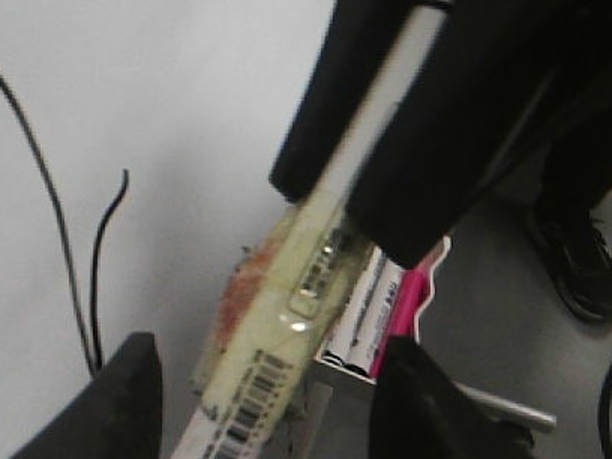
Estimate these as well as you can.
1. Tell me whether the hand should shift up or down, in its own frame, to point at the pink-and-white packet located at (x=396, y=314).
down
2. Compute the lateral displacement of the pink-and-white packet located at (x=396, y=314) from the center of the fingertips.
right: 9.1 centimeters
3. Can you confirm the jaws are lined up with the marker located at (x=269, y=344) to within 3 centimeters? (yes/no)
yes
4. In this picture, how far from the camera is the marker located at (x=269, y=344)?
15.2 centimeters
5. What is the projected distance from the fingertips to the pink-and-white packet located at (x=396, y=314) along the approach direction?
33.9 centimeters
